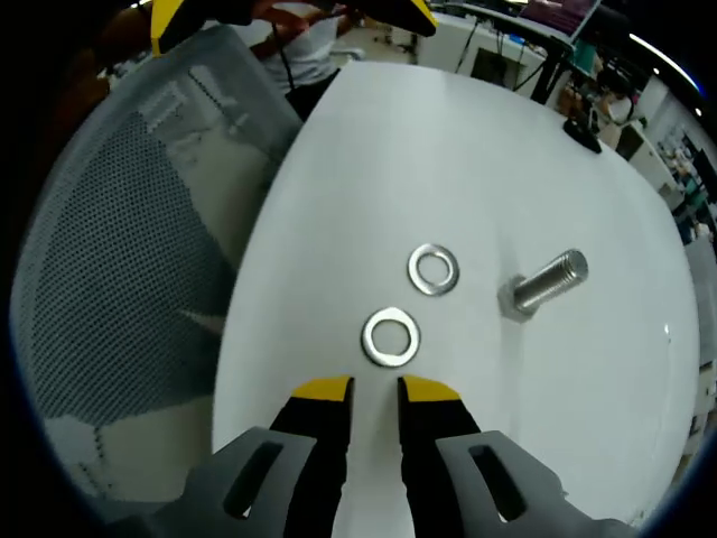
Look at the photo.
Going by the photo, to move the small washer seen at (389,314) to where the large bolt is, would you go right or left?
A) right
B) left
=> A
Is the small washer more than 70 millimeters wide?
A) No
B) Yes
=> A
